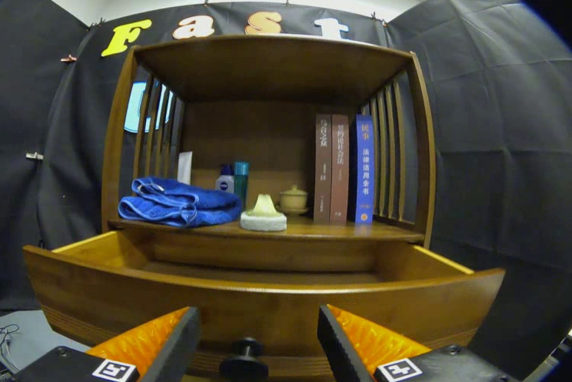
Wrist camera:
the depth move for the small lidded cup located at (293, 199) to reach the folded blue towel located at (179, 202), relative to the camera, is closer
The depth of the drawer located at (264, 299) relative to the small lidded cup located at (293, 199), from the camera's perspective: closer.
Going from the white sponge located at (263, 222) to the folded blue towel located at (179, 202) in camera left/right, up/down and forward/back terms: 13.9 cm left, 3.4 cm up and 2.7 cm forward.
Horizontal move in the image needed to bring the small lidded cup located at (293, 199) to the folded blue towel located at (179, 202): left.
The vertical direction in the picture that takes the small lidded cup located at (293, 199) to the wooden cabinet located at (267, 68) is up.
